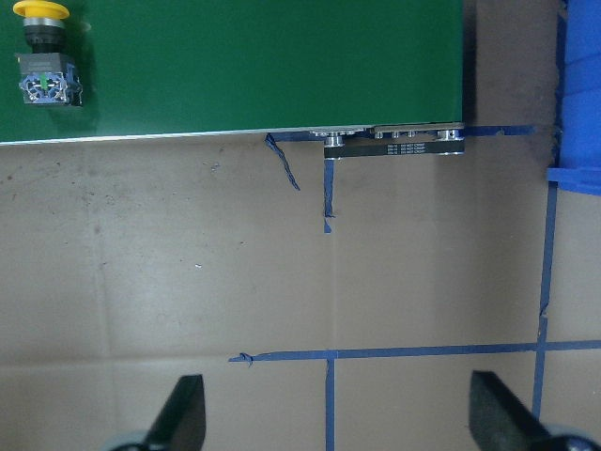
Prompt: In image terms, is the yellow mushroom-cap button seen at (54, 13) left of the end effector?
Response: Yes

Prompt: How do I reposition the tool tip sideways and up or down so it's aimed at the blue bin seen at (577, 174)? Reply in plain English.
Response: Move 9.6 in to the right and 3.1 in up to align with the blue bin seen at (577, 174).

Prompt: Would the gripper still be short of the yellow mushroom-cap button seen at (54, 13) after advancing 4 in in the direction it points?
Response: Yes

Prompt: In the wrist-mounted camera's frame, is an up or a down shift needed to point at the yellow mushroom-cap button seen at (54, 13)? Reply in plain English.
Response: Go up.

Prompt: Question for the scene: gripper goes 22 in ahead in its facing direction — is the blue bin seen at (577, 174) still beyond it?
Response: No

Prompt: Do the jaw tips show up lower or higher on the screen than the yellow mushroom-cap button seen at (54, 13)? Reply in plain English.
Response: The jaw tips are lower in the 2D image.

